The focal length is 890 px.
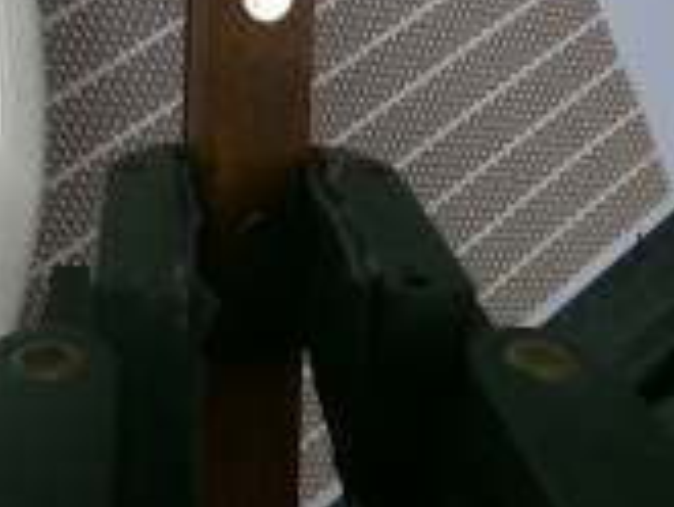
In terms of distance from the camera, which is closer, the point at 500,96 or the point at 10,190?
the point at 10,190

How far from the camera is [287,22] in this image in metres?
0.08

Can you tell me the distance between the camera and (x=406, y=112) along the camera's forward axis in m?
0.20

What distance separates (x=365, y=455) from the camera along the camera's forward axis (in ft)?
0.25

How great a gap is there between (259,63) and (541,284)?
152mm

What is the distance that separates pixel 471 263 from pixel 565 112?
42 mm

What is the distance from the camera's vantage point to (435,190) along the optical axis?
0.20 meters

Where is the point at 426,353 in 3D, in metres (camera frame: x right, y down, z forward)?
(0.007, 0.008, 0.076)

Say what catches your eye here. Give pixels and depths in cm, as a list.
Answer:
- brown wooden handle (247, 247): 8.8 cm

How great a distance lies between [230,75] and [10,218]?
0.06 m

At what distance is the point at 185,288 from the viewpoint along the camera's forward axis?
0.235 feet

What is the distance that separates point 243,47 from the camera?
81mm

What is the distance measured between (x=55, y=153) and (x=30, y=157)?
3.8 centimetres

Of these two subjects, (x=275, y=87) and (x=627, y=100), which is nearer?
(x=275, y=87)

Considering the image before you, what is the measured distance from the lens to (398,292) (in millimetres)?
73

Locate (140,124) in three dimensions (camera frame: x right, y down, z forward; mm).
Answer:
(-37, -24, 165)

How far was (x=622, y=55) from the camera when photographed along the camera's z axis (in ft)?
0.73
